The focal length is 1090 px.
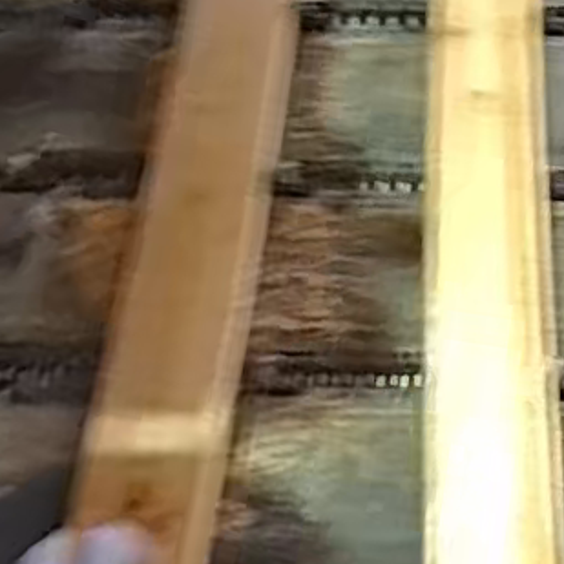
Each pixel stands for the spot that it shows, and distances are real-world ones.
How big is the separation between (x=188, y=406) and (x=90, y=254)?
117 millimetres

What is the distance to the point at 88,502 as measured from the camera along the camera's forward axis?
1.781 feet

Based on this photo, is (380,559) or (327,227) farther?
(327,227)

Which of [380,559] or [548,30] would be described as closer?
[380,559]

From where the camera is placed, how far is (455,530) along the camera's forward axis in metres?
0.53

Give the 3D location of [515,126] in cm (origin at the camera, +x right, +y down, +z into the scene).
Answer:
(14.1, -9.4, 64.5)

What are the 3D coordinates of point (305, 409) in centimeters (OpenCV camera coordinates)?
(1.3, 6.6, 58.3)

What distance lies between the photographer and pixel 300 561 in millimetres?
548

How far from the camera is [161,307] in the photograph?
60.0 cm

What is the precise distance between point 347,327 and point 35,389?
17.1 cm

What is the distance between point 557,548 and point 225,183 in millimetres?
270

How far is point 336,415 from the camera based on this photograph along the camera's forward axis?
583 mm

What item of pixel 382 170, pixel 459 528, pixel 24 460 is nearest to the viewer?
pixel 459 528

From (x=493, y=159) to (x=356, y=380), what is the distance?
0.16 meters

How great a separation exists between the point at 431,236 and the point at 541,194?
2.76 inches

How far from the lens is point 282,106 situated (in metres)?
0.67

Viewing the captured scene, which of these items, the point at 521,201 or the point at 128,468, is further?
the point at 521,201

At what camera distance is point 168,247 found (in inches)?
24.24

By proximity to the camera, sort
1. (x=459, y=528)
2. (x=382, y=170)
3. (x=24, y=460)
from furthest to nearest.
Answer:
1. (x=382, y=170)
2. (x=24, y=460)
3. (x=459, y=528)

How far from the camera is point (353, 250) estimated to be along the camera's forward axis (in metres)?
0.63

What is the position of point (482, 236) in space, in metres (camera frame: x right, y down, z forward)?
(0.114, -0.026, 0.613)

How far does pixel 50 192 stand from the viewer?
2.235 feet

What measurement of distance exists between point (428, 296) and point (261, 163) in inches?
5.12
